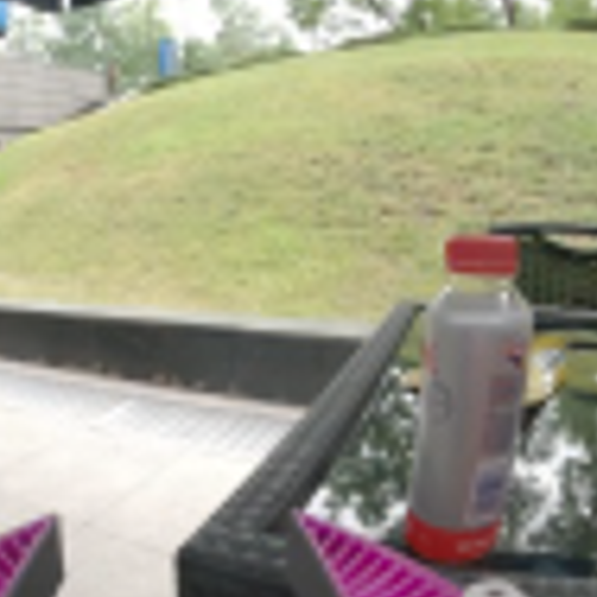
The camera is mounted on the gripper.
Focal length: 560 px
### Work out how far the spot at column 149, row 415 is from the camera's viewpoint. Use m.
The camera is 2.326 m from the spot at column 149, row 415.

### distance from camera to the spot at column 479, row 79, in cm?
456.4 cm from the camera.

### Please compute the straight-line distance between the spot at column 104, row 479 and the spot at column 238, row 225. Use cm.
Roughly 243.7 cm.

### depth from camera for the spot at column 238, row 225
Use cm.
Somewhere near 389.5 cm.

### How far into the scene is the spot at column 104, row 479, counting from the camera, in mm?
It's roughly 1756 mm from the lens.

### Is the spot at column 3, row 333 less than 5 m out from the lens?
Yes

